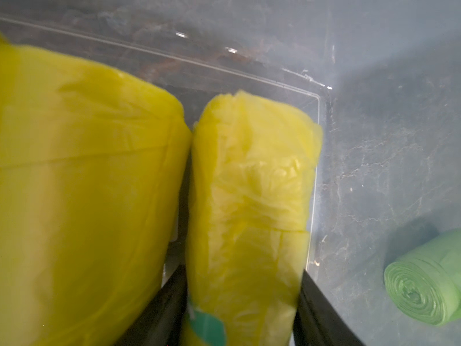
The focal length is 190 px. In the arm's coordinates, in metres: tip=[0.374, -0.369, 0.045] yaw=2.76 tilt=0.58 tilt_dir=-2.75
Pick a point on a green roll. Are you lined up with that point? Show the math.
Green roll: pixel (435, 279)
Where the gripper would land: (235, 277)
Gap right in the image ≈ 0.188 m
Gap up in the image ≈ -0.046 m
Image right, in the arm's axes = (cos(yaw), sin(yaw)) = (cos(2.76), sin(2.76)) = (-0.928, 0.372)
Image up, in the arm's axes = (-sin(yaw), cos(yaw)) = (-0.372, -0.928)
Move = gap right * image right + gap up * image up = 0.188 * (-0.928, 0.372) + (-0.046) * (-0.372, -0.928) = (-0.157, 0.113) m
Target = tip + move = (0.374, -0.369) + (-0.157, 0.113) = (0.217, -0.256) m
Length of the move = sqrt((-0.157)^2 + 0.113^2) = 0.193 m
Lined up (within 0.02 m)? 0.193 >= 0.02, so no
